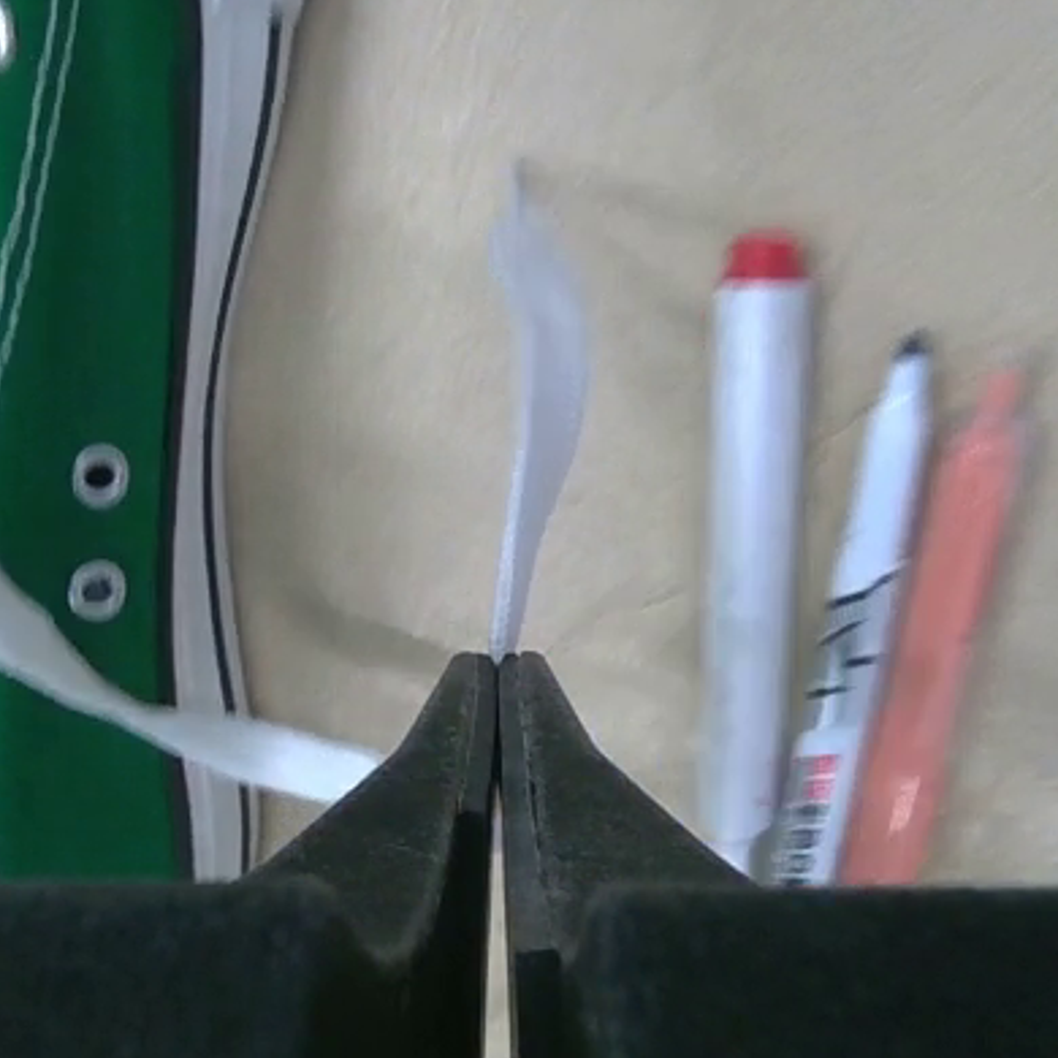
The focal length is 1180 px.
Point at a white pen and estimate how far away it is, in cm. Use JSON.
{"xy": [763, 318], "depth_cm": 16.6}
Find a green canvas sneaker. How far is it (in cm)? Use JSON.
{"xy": [20, 36], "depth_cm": 15.1}
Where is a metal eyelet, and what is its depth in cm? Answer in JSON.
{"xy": [101, 584], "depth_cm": 17.5}
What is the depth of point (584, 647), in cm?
19.7
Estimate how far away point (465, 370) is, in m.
0.192
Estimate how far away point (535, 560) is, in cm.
19.3
